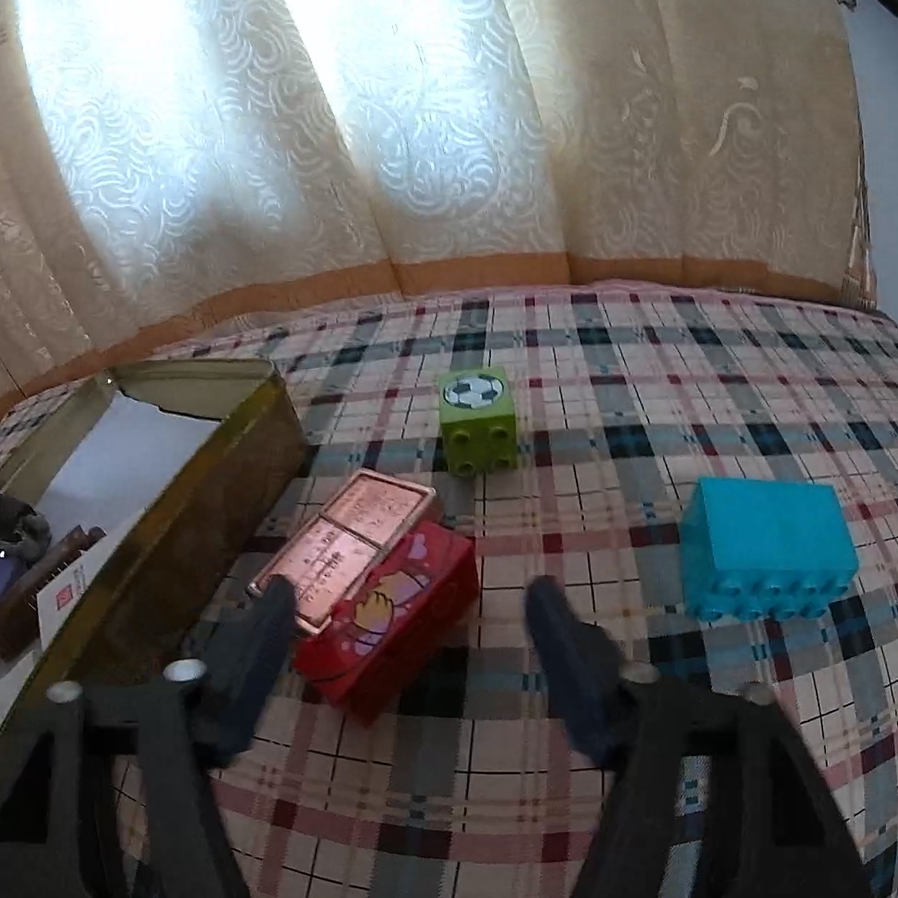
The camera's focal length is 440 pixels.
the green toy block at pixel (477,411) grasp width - 0.03 meters
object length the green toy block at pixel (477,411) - 0.05 meters
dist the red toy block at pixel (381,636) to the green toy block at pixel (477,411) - 0.10 meters
